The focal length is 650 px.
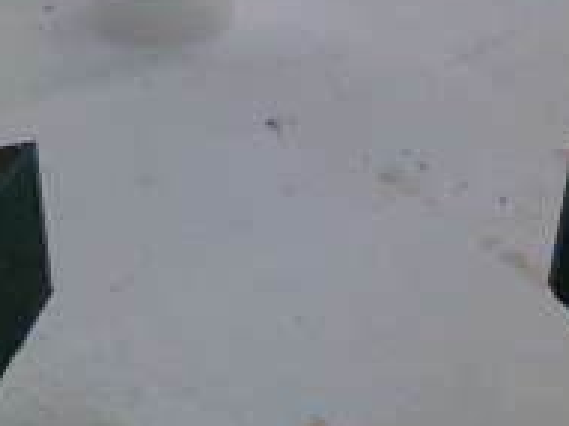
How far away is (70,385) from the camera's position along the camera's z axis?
0.149 meters

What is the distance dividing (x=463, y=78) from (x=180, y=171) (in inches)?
6.06

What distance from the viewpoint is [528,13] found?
0.389m

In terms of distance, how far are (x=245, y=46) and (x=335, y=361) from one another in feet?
0.618

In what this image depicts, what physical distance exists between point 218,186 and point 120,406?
0.089 metres

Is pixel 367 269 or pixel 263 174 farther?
pixel 263 174

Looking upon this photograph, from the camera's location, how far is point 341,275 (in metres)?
0.189

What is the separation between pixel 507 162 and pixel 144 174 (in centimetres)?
13.6

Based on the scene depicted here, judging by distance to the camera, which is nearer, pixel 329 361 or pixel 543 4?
pixel 329 361

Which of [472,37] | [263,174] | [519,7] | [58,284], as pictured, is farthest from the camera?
[519,7]

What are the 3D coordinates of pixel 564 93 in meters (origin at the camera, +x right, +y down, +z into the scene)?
(0.129, -0.056, 0.305)

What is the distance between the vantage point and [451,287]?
0.191 meters

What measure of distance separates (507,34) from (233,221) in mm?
231

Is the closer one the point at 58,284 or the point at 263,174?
the point at 58,284

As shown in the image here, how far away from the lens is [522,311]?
0.187 meters

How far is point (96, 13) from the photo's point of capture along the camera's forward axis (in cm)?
30.3

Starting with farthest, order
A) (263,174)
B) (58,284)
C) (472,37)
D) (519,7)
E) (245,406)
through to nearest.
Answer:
(519,7)
(472,37)
(263,174)
(58,284)
(245,406)

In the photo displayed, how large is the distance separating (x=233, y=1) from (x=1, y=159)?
0.287 m

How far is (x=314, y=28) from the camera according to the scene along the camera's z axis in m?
0.335

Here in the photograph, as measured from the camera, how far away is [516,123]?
0.902 feet

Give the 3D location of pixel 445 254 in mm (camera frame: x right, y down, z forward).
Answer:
(49, 12, 202)

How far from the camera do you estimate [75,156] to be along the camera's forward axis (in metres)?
0.221

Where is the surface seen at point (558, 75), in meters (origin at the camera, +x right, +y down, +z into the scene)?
(0.132, -0.067, 0.319)
